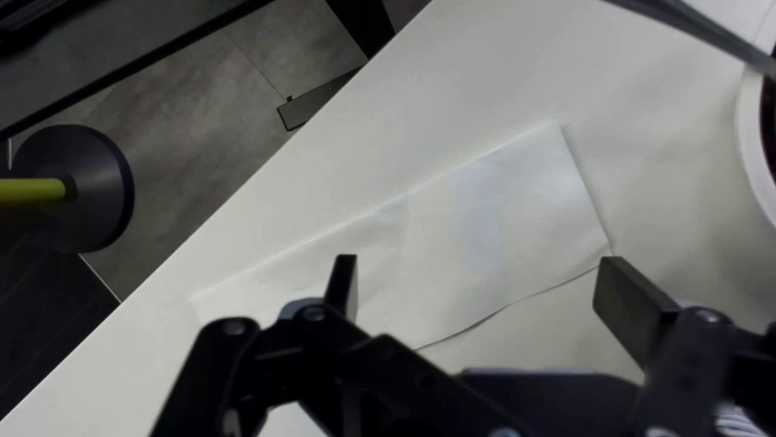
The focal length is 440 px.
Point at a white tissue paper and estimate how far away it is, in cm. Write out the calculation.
Position in the image: (488, 235)
Edges: (373, 211), (436, 340)
Size in the image = sqrt((436 - 373)^2 + (340 - 211)^2) = 144 px
Actual size ≈ 8.2 cm
Distance from the camera = focal length * actual size / size in the image = 440 * 8.2 / 144 = 25.1 cm
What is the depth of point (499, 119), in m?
0.236
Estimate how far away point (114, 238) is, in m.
1.252
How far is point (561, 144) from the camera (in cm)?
23.3
